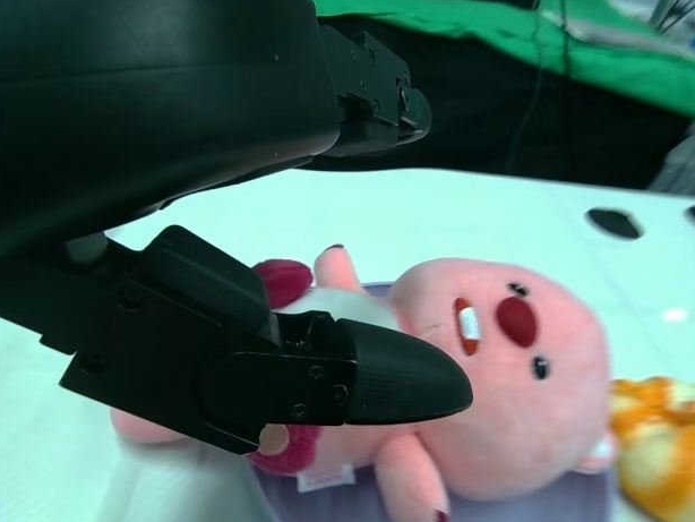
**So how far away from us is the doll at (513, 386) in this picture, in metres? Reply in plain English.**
About 0.183 m from the camera.

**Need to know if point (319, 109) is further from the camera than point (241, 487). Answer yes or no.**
no

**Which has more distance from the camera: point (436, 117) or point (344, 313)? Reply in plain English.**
The more distant is point (436, 117).

